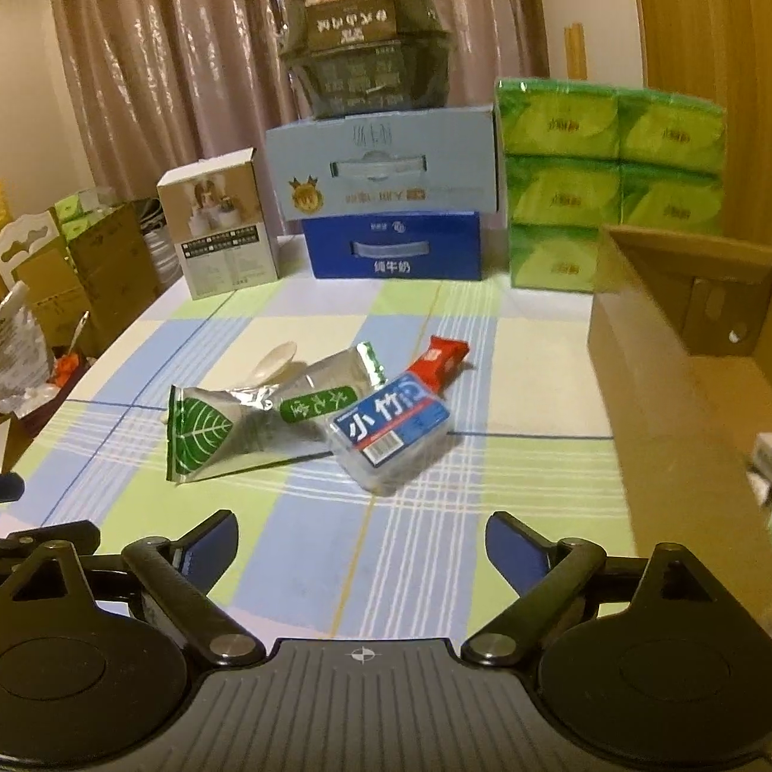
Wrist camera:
A gripper closing on the blue label at pixel 391,419 needs an opening of about 4.8 cm.
Measured from the camera, the blue label at pixel 391,419 is 31.5 cm away.
For the cardboard box at pixel 417,159 versus the small product box at pixel 209,199, the deeper object is the small product box.
